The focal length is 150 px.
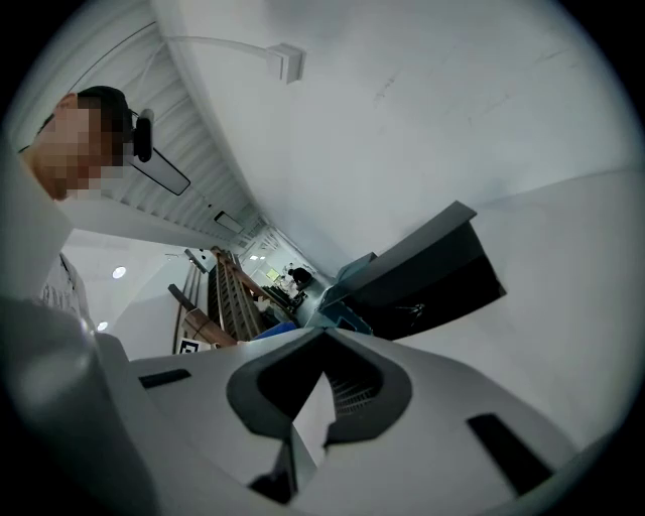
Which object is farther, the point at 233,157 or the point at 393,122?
the point at 233,157

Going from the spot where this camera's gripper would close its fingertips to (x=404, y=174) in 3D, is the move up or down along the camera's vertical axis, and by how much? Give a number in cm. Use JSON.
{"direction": "up", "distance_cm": 25.9}

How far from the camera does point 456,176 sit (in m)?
0.24

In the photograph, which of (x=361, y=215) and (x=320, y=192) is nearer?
(x=361, y=215)

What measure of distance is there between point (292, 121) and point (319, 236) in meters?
1.00

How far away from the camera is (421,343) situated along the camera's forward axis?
18.4 centimetres

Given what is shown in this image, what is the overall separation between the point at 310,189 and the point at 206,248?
112.52 inches

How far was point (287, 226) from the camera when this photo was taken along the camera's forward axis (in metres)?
2.12

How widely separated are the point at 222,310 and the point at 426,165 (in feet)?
6.39

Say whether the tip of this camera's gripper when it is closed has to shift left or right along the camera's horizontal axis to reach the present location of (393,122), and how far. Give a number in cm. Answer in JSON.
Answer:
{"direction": "right", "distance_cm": 15.4}

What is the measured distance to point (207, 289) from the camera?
3.56 m

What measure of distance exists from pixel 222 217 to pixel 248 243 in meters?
2.27

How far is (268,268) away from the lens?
4.46 meters

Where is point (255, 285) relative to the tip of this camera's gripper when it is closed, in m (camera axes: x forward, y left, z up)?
(2.748, 1.342, -0.544)

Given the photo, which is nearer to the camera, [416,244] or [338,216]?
[416,244]

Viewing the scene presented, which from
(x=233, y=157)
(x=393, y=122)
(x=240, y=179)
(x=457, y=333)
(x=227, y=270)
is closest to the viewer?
(x=457, y=333)

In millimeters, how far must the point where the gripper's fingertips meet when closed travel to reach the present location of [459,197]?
401

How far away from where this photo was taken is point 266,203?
6.183 ft

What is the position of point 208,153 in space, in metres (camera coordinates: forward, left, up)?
(1.329, 1.345, 1.191)

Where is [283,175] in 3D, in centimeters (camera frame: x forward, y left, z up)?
(85.1, 24.1, 48.5)

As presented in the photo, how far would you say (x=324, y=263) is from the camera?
2.57 meters

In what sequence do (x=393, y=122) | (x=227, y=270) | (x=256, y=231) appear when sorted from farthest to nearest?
(x=256, y=231)
(x=227, y=270)
(x=393, y=122)

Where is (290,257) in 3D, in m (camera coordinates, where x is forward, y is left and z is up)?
(4.609, 1.002, -0.056)

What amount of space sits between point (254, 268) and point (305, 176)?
4.25m

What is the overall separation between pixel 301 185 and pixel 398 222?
1.858 feet

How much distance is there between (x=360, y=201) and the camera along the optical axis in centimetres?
56.3

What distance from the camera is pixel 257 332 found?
1841mm
